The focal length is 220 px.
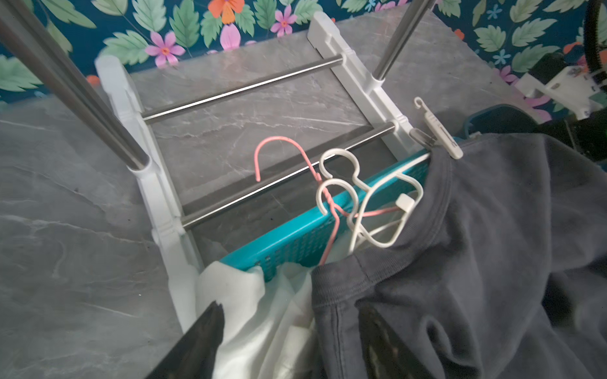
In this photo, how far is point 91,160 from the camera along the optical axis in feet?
0.94

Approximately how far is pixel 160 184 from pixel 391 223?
0.836 ft

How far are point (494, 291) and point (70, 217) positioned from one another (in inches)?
17.65

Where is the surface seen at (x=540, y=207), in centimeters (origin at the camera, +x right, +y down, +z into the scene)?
(22.0, 1.6, 21.3)

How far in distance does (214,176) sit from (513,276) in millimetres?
337

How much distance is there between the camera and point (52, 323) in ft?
0.70

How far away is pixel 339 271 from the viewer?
0.504ft

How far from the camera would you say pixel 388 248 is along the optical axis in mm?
181

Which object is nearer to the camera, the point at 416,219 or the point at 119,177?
the point at 416,219

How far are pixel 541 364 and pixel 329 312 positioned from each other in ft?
0.60

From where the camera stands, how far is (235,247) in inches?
11.07

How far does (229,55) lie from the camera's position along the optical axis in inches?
16.46

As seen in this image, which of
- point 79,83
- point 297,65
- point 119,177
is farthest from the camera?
point 297,65

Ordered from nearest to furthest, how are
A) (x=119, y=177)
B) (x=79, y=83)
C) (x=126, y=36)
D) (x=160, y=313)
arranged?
1. (x=79, y=83)
2. (x=160, y=313)
3. (x=119, y=177)
4. (x=126, y=36)

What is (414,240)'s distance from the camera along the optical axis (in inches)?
7.31

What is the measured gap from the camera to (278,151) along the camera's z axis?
13.81 inches

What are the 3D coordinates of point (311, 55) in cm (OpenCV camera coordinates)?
(1.6, -26.3, 45.9)

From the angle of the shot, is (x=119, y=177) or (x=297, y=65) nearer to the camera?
(x=119, y=177)

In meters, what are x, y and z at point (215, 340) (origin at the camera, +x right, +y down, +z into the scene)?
(-0.035, 0.057, 0.086)

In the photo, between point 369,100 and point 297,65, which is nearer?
point 369,100

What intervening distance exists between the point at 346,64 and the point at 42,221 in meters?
0.51

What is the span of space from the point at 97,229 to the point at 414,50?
27.26 inches

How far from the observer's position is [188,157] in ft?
1.03
